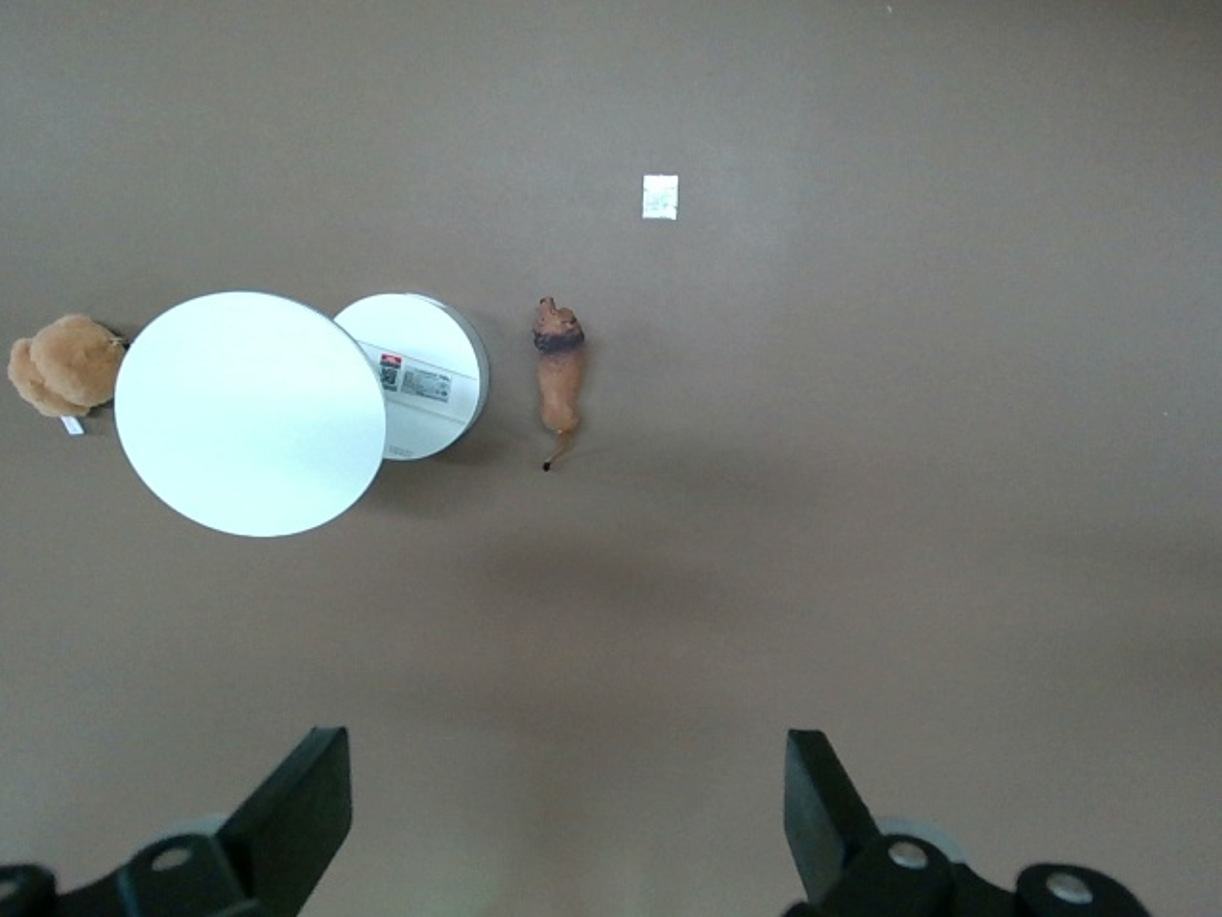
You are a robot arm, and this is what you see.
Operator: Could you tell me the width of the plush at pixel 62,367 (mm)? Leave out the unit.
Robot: 79
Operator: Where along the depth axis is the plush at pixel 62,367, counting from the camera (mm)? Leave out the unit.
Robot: 513
